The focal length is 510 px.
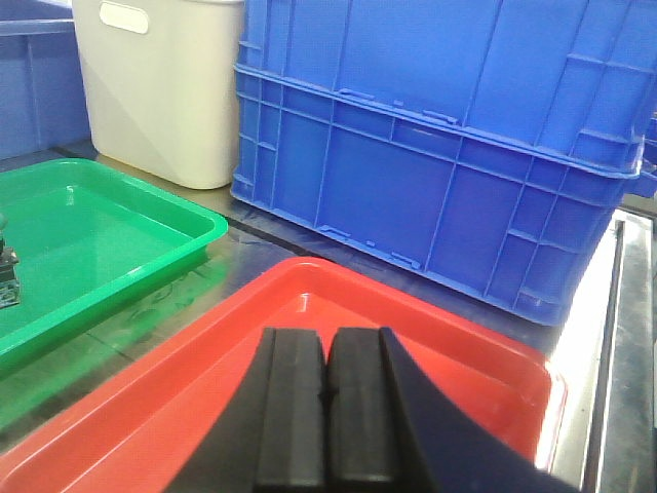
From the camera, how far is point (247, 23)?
21.78 inches

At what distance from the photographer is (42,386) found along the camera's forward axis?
35.7cm

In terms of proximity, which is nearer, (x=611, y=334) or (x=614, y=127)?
(x=614, y=127)

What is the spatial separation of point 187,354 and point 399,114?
0.30m

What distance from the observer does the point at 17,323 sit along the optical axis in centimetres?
40.5

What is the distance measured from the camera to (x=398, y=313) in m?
0.46

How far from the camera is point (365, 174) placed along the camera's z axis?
0.55 metres

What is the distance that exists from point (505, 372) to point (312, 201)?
0.28 m

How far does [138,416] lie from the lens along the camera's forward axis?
1.106 ft

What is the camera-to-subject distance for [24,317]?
16.18 inches

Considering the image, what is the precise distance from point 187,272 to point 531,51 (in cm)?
37.1

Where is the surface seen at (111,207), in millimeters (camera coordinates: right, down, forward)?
(-254, -29, 588)

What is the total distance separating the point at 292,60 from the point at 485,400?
15.03 inches

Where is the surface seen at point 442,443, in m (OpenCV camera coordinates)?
(0.016, 0.030, 0.073)

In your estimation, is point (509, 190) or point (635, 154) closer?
point (635, 154)

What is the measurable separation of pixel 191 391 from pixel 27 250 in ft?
0.82

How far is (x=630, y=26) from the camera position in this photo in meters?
0.39

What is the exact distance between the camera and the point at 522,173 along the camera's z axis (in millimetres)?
463

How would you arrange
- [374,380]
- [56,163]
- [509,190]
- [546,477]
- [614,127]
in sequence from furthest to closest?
1. [56,163]
2. [509,190]
3. [614,127]
4. [374,380]
5. [546,477]

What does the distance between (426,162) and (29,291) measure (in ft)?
1.25

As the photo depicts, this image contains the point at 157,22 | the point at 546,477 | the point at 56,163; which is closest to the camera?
the point at 546,477

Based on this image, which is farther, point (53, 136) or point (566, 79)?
point (53, 136)

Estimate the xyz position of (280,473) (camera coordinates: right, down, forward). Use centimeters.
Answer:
(-0.7, 3.3, 7.0)
